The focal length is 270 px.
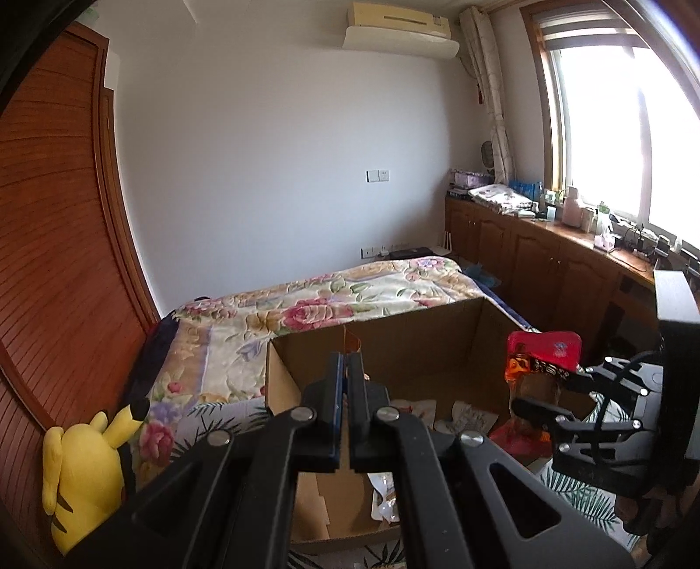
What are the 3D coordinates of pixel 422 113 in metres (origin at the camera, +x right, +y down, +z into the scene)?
(0.580, -1.375, 1.696)

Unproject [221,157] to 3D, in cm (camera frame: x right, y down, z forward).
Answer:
(-86.7, -91.4, 153.4)

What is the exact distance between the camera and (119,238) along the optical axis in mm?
769

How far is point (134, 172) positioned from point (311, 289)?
1.644m

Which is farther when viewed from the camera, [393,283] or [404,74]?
[404,74]

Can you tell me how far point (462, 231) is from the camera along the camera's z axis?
1.947 m

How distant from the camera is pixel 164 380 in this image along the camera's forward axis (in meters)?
0.628

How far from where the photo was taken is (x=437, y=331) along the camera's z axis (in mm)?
356

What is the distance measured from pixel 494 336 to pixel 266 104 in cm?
188.7

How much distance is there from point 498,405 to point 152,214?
2195 millimetres

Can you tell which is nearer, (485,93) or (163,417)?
(163,417)

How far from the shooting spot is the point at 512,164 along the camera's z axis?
157.7 cm

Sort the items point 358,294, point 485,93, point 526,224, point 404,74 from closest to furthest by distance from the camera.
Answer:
1. point 358,294
2. point 526,224
3. point 485,93
4. point 404,74

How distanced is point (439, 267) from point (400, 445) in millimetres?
1326

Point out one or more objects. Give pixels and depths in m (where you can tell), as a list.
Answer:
- air conditioner (400, 31)
- louvred wooden wardrobe (57, 244)
- bed (332, 306): 1.074 m
- yellow plush toy (83, 477)
- curtained window (613, 131)

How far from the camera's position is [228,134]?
147.0cm

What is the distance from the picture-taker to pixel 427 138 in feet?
5.900

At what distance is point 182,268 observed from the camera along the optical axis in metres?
1.795
